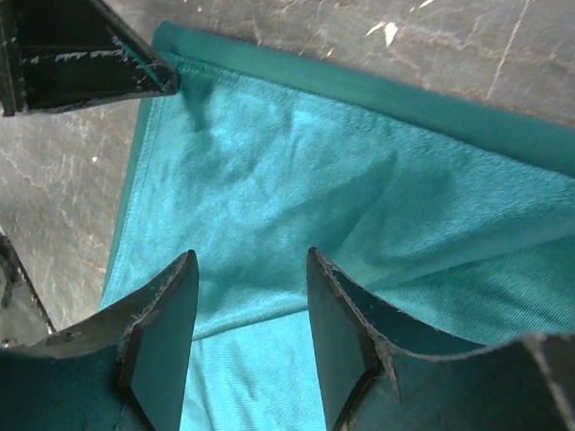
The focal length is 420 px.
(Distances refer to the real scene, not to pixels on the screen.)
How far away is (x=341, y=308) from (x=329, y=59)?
12.3 cm

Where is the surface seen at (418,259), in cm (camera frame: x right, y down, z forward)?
(5.0, 1.7, 16.4)

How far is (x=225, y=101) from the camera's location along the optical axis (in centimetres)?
21.1

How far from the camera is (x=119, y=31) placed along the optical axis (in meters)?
0.187

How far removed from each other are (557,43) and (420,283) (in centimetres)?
9.2

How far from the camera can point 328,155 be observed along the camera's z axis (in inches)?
7.20

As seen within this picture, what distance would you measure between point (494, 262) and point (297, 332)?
0.093m

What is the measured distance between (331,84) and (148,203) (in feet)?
0.439

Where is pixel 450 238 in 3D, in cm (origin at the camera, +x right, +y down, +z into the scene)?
(5.9, 0.8, 15.7)

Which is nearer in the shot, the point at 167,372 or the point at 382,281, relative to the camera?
the point at 167,372

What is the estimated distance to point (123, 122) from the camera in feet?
0.878

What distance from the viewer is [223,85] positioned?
0.210 metres

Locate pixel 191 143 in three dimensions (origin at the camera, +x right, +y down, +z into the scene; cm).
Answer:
(-5.4, -4.0, 22.7)

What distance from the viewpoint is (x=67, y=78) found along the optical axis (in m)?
0.184

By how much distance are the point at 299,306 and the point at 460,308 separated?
0.071 meters

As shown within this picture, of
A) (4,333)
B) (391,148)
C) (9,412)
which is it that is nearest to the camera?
(9,412)

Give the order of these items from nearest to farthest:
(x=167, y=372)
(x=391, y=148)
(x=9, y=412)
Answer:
1. (x=9, y=412)
2. (x=167, y=372)
3. (x=391, y=148)

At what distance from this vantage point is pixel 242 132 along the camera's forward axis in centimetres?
20.9

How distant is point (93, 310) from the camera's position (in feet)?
1.003

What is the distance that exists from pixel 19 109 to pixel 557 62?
0.202 metres

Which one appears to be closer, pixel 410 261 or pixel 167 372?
pixel 167 372

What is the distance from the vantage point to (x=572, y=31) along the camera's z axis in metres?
0.133

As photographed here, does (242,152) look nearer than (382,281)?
No
